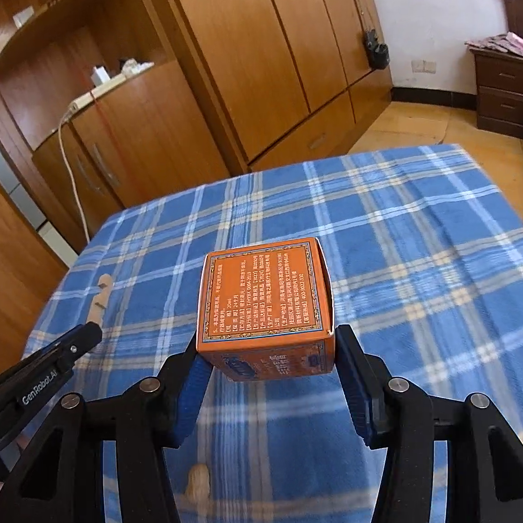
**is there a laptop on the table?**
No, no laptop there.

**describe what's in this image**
A black two-fingered gripper is at an orange printed box above a table with a blue plaid cloth, with wooden cabinets in the background.

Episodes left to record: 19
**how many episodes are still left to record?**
There are 19 episodes left to record.

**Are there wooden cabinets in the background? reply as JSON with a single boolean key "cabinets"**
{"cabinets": true}

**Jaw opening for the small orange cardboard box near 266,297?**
around 4.9cm

